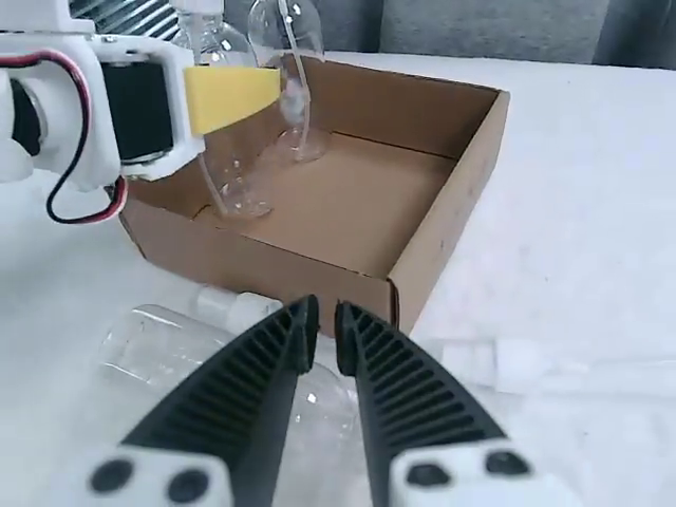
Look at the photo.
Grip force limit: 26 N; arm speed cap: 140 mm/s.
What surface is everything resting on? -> Everything is resting on a plain white surface.
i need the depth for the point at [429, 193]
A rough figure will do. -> About 12 inches.
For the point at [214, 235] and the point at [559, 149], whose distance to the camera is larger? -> Probably the point at [559, 149].
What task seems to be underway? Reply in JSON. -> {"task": "putting clear bottles into a cardboard box"}
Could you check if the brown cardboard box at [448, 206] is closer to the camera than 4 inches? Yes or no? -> no
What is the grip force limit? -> The grip force limit is 26 N.
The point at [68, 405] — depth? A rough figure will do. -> I'd estimate 8 inches.
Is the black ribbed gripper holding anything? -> No, its black ribbed fingers don't appear to be gripping anything.
